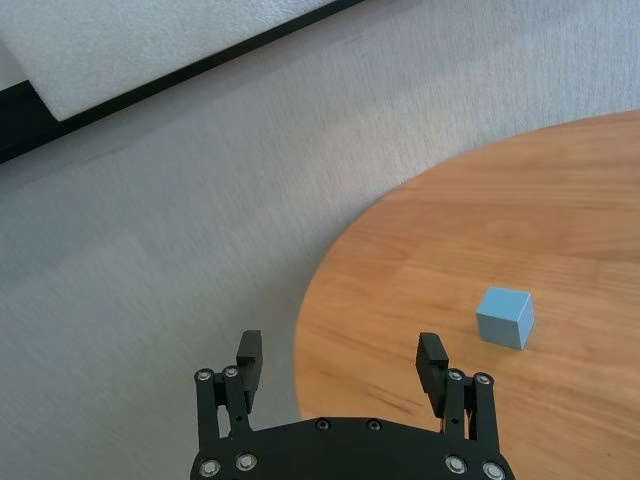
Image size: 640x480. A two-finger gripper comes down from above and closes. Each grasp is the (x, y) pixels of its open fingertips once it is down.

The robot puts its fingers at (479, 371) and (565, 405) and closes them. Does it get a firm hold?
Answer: No

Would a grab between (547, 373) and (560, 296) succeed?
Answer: No

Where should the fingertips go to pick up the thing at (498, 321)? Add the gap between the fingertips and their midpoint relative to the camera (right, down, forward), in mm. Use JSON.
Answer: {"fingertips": [[472, 317], [545, 333]], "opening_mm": 53, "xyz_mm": [145, 62, 297]}

